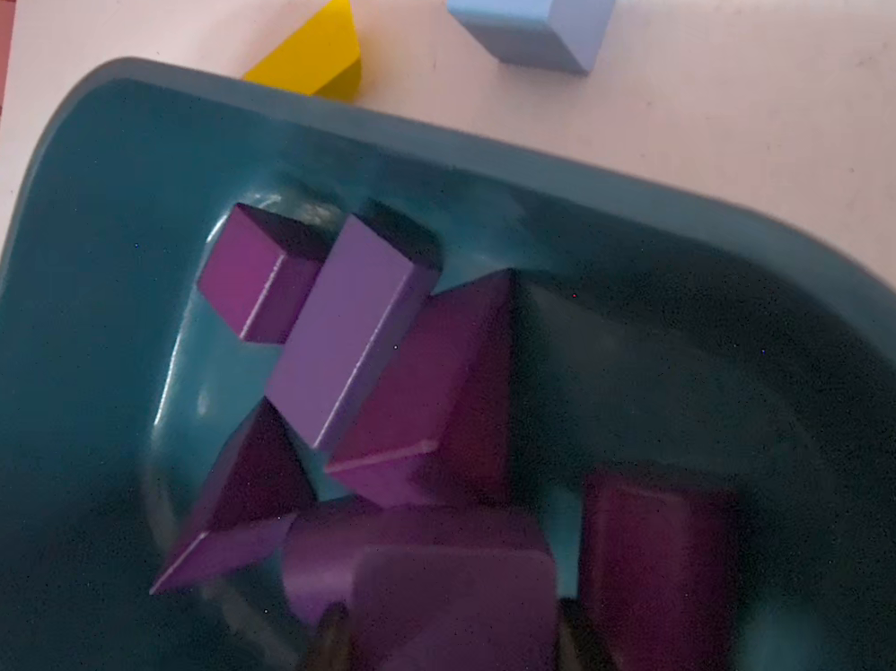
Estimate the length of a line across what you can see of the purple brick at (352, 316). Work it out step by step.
True size ≈ 6.1 cm
Edges: (288, 423), (394, 247)
Size in pixels = √((394 - 288)² + (423 - 247)²) = 205 px
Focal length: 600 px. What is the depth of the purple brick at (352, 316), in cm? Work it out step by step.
Depth = focal length × true size / size in pixels = 600 × 6.1 / 205 = 17.9 cm
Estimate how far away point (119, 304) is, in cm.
21.0
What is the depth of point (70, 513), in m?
0.209
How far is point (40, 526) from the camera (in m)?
0.201
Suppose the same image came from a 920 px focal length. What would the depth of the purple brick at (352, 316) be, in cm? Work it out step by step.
Depth = focal length × true size / size in pixels = 920 × 6.1 / 205 = 27.4 cm
